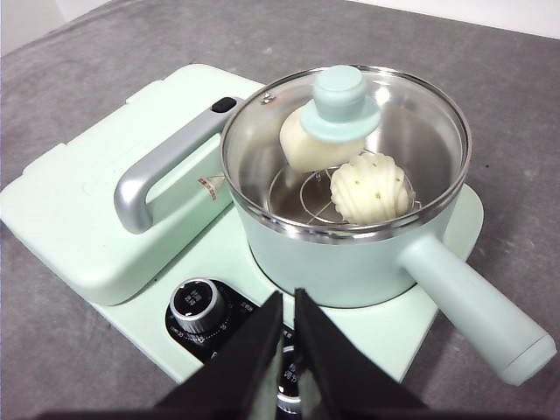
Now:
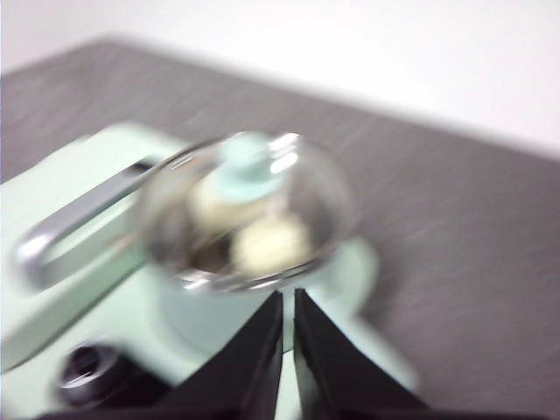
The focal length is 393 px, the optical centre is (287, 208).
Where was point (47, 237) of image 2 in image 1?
[141, 180]
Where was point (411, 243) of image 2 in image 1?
[524, 183]
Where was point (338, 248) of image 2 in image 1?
[453, 194]
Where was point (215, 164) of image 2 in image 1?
[303, 99]
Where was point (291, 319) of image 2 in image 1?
[394, 271]
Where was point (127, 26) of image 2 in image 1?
out of view
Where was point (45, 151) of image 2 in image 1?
[129, 91]
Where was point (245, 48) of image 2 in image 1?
out of view
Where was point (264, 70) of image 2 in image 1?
out of view
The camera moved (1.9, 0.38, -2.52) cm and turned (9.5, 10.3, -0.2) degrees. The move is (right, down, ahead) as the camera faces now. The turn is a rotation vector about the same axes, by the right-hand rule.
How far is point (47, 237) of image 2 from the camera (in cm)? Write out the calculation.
In image 1: (141, 180)
Lens distortion: small
With the camera's turn undone = (141, 180) rotated by (-9.5, -10.3, 0.2) degrees = (53, 245)
Shift in y = 245 - 237 = 8 px, too small to triangulate
Depth by eye: about 27.9 cm
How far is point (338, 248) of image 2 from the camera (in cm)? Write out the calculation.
In image 1: (453, 194)
Lens distortion: small
With the camera's turn undone = (453, 194) rotated by (-9.5, -10.3, 0.2) degrees = (376, 259)
Shift in x = 376 - 338 = 38 px
Pixels from centre = 376 - 287 = 89 px
Depth = (focal length * move right - pixels from centre * move ahead) / shift = (393 * 1.9 - 89 * (-2.52)) / 38 = (746.7 - (-224.28)) / 38 = 970.98 / 38 = 25.6 cm
